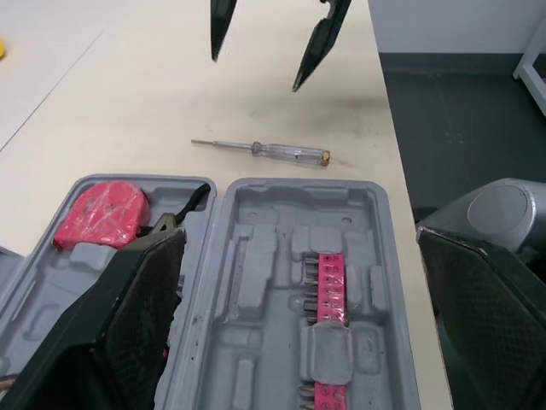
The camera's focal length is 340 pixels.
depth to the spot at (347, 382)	18.4 cm
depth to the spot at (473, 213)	34.5 cm
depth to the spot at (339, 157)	29.7 cm
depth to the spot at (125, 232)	23.8 cm
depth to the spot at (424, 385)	18.6 cm
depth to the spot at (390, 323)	19.4 cm
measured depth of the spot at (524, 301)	6.2 cm
